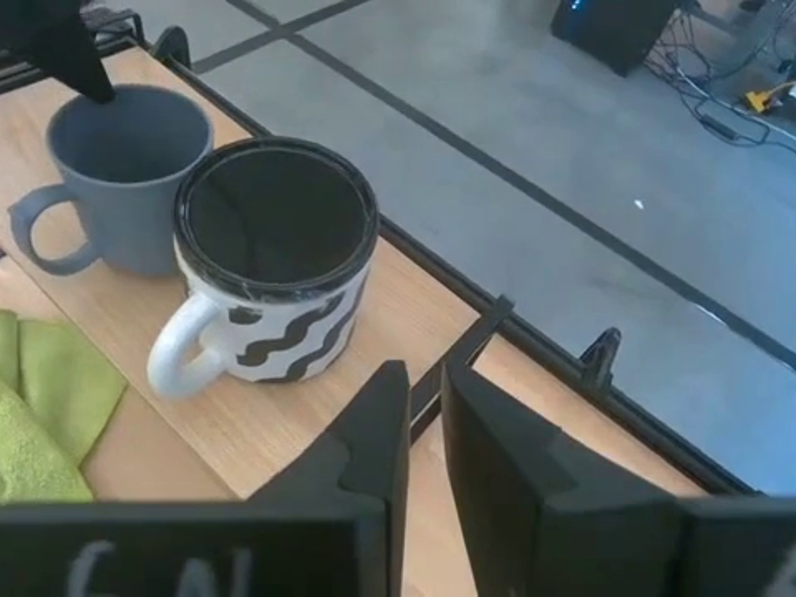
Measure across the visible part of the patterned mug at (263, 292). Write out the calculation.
Real span ≈ 13.6 cm
Edges: (249, 380), (290, 139)
Span in pixels = √((290 - 249)² + (380 - 139)²) = 244 px
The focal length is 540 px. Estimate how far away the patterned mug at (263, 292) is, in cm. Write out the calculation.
Distance from the camera = focal length × real span / span in pixels = 540 × 13.6 / 244 = 30.1 cm
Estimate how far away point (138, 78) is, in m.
0.466
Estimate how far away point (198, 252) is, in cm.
25.2
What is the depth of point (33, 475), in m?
0.383
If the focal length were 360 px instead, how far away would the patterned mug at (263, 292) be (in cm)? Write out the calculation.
Distance from the camera = focal length × real span / span in pixels = 360 × 13.6 / 244 = 20.1 cm
